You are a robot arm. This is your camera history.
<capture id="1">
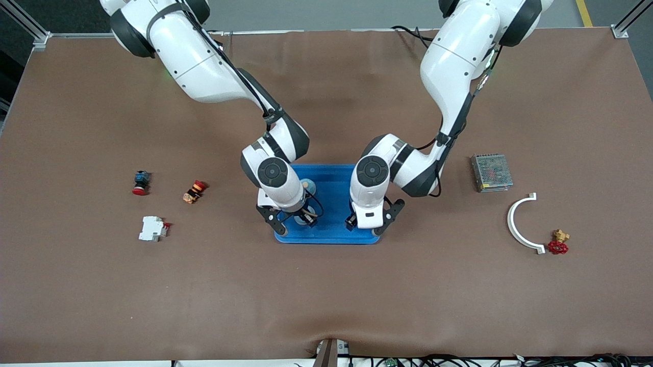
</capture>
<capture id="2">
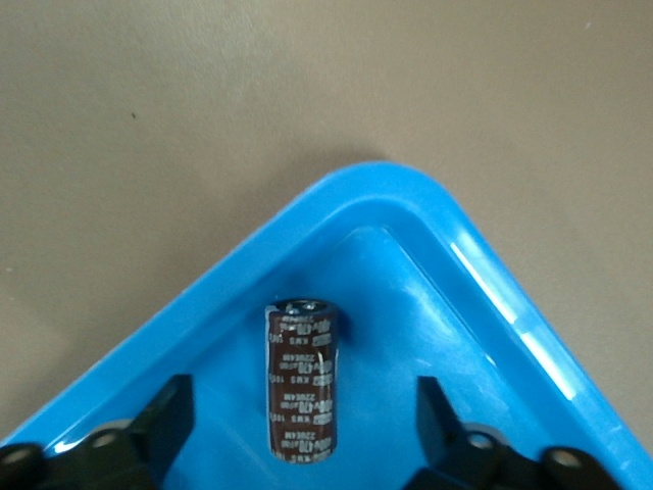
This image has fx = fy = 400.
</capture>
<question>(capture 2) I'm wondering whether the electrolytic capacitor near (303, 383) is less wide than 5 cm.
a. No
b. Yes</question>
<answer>b.</answer>
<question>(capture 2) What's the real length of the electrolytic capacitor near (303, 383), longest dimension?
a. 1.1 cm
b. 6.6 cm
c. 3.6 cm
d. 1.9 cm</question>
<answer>b.</answer>
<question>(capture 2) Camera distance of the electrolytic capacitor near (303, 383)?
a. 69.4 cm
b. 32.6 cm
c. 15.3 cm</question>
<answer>c.</answer>
